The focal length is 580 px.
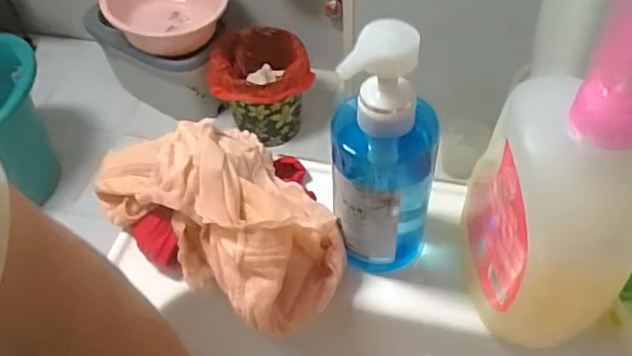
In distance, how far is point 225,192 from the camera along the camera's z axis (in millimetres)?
411

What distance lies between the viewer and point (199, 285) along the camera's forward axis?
415 millimetres

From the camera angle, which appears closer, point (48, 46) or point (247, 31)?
point (247, 31)

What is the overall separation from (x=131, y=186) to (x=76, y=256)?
201mm

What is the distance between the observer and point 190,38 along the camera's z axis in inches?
64.59

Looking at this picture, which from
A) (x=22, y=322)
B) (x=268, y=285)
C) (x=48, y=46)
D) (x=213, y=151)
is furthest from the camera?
(x=48, y=46)

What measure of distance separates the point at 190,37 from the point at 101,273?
146.9cm

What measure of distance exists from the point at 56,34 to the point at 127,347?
7.554 ft

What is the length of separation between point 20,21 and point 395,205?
2.319 m

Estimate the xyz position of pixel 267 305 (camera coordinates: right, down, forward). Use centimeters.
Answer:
(-3.2, 8.3, 37.7)

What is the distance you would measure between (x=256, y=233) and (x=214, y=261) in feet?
0.232

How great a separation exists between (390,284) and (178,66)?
1393 millimetres

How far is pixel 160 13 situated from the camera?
5.888 feet

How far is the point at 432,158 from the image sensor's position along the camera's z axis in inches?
14.71

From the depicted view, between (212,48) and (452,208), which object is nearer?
(452,208)

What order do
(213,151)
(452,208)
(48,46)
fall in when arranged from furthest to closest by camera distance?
(48,46)
(452,208)
(213,151)

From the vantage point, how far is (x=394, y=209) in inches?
14.64

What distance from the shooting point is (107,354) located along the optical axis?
0.262 metres

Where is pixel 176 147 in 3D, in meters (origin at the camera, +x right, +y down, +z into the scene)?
(-0.105, -0.023, 0.436)

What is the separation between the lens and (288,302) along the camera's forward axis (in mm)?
411

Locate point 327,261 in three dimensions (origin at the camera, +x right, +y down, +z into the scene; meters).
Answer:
(0.008, 0.060, 0.414)

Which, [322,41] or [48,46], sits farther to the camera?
[48,46]

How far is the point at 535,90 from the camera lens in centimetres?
32.0
